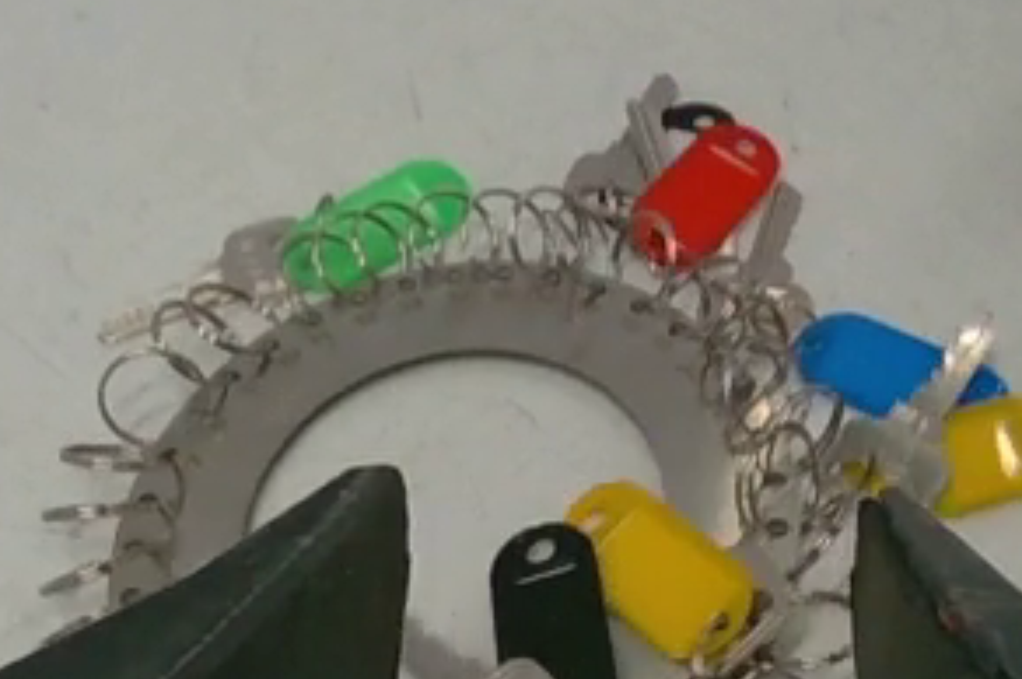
Query: Planning a pinch grasp on the yellow key at x=680, y=589: how wide is it? (in centimeters) Digits only.
Result: 2.2
Query: The yellow key at x=680, y=589 — how long is it? (in centimeters) Digits only.
Result: 4.2
Query: What's the z-distance of the yellow key at x=680, y=589 from the camera? (in centimeters) Digits only.
Result: 26.0
Query: Check the length of the green key at x=414, y=204. (in centimeters) Digits only.
Result: 4.9
Query: Please estimate how far the yellow key at x=680, y=589 lies from the green key at x=414, y=204. (in centimeters) Digits only.
Result: 12.8
